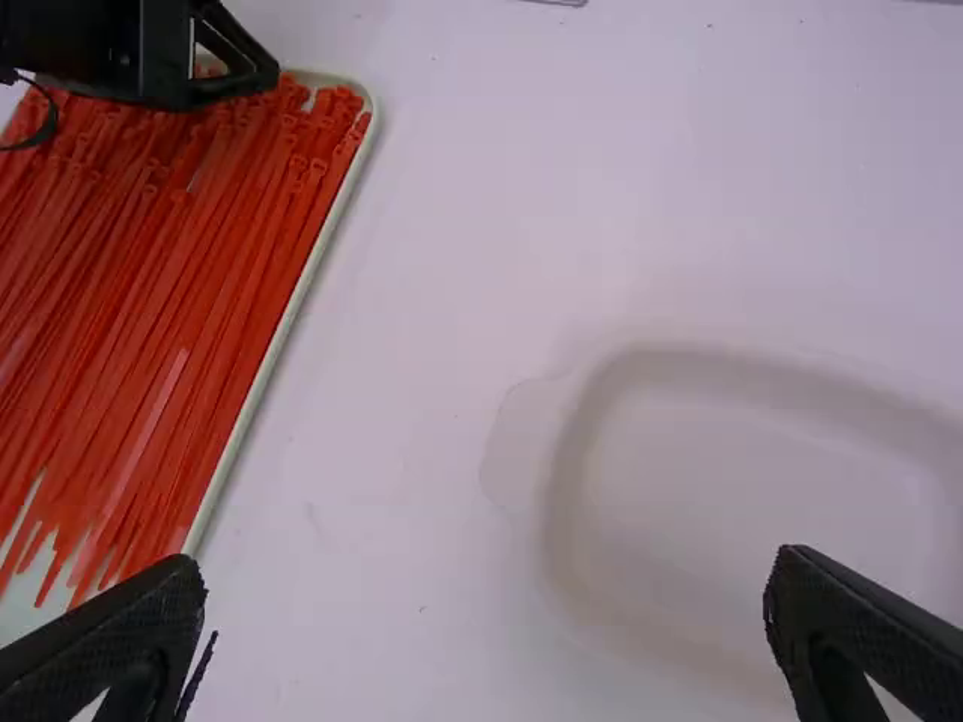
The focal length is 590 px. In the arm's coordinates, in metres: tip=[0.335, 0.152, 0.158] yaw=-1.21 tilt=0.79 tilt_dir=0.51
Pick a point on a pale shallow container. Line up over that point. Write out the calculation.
Pale shallow container: at (24, 585)
Where the gripper would land: (549, 575)
Offset right in the picture ≈ -0.280 m
Offset up in the picture ≈ -0.006 m
Picture right, in the arm's axes = (cos(yaw), sin(yaw)) = (cos(-1.21), sin(-1.21)) = (0.353, -0.936)
Picture up, in the arm's axes = (-sin(yaw), cos(yaw)) = (0.936, 0.353)
Move = offset right · picture right + offset up · picture up = -0.280 · (0.353, -0.936) + (-0.006) · (0.936, 0.353) = (-0.104, 0.260) m
Goal = tip + move = (0.335, 0.152) + (-0.104, 0.260) = (0.231, 0.412) m
Distance to move = √((-0.104)² + 0.260²) = 0.280 m
Lined up already (within 0.02 m)? 0.280 ≥ 0.02, so no
